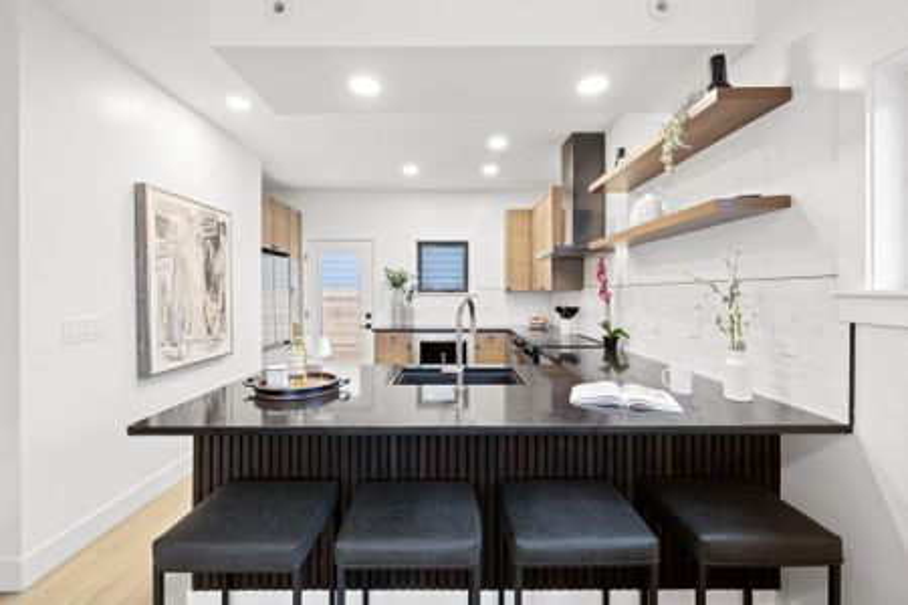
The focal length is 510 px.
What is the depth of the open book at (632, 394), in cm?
175.5
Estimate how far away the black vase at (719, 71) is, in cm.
199.8
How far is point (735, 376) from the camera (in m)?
1.905
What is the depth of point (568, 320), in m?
4.938
